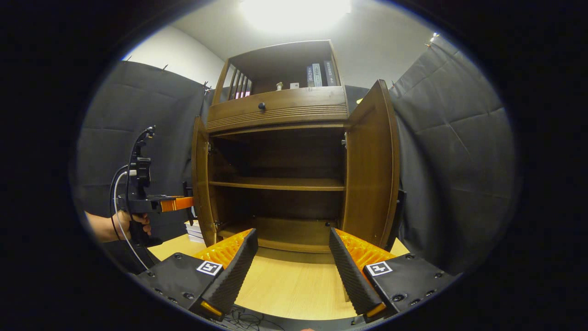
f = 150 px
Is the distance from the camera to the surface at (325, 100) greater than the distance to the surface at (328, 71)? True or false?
false
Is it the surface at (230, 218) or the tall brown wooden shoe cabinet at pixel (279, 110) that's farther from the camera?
The surface at (230, 218) lies farther out.
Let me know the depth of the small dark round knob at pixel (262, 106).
Close to 47.7 cm.
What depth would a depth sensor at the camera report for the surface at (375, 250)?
Somewhere near 8.7 cm.
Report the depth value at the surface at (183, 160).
About 102.7 cm.
